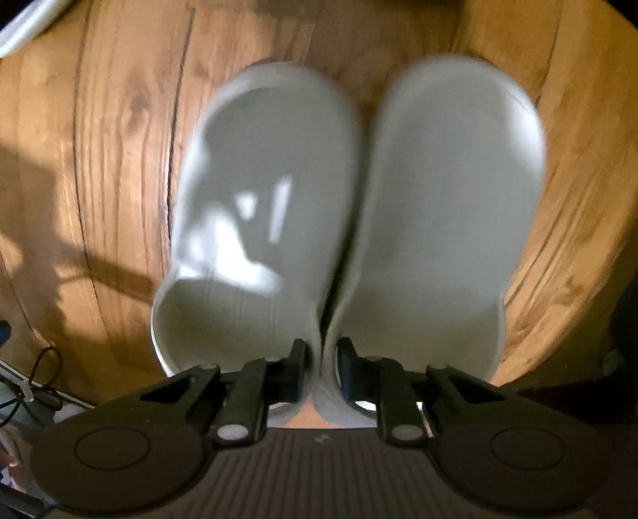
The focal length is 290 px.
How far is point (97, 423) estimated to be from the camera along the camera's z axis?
0.162 feet

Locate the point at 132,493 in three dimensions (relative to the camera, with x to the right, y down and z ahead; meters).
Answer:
(-0.034, 0.039, 0.034)

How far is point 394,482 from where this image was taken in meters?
0.042

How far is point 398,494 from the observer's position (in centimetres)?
4.0

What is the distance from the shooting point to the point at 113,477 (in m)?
0.036

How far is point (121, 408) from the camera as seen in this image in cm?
5.9

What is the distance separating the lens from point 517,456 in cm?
4.4

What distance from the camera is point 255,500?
0.127ft

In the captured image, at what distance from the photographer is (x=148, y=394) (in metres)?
0.071

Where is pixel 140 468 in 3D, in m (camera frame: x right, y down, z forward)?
(-0.036, 0.038, 0.041)

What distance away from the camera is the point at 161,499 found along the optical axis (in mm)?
36
